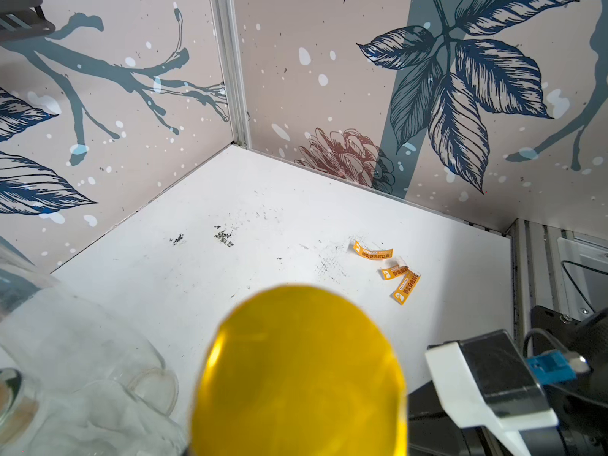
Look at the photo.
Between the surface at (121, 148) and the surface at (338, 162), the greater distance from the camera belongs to the surface at (338, 162).
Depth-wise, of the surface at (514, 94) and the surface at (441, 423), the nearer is the surface at (441, 423).
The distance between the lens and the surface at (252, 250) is 48.8 cm.
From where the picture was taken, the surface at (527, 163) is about 49.6 cm away.
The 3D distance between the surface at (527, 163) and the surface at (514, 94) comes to 12.7 cm.
